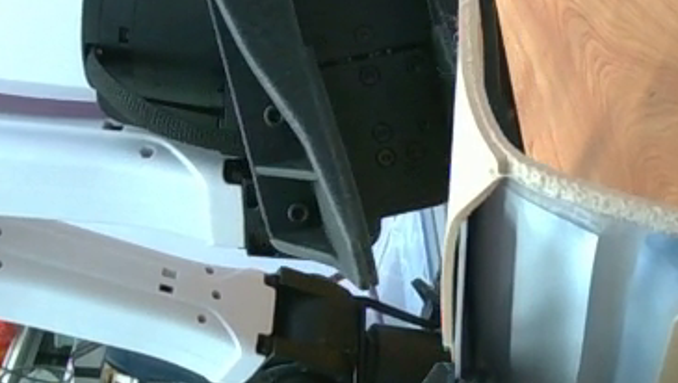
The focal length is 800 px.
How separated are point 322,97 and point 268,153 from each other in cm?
3.6

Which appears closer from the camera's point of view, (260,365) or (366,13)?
(366,13)

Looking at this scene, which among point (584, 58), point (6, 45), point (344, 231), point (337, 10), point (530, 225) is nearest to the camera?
point (530, 225)

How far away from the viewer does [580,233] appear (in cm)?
10.6

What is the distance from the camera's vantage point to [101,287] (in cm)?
47.1

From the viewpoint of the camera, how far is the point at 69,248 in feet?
1.545

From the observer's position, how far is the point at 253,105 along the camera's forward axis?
0.801 ft

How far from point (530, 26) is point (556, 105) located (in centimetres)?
10.0

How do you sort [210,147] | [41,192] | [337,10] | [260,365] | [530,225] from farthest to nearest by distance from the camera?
[260,365] > [41,192] > [210,147] > [337,10] > [530,225]

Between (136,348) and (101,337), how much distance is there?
0.020 m

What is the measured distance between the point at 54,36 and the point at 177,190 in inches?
17.20

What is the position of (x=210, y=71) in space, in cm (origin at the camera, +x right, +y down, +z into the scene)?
(-4.7, -4.5, 32.7)

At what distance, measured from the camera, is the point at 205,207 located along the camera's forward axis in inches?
15.03

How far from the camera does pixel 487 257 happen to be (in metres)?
0.122

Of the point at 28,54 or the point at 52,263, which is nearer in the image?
the point at 52,263

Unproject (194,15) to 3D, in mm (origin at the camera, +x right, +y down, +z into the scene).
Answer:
(-52, -64, 322)

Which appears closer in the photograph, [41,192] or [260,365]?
[41,192]

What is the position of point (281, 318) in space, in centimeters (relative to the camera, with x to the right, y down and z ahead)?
(-3.4, 8.0, 51.2)

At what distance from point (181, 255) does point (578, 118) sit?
0.853 ft

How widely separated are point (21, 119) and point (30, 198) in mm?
35

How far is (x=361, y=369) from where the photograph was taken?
0.529 meters

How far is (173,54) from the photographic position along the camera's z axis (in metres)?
0.325

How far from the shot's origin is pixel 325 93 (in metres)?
0.212
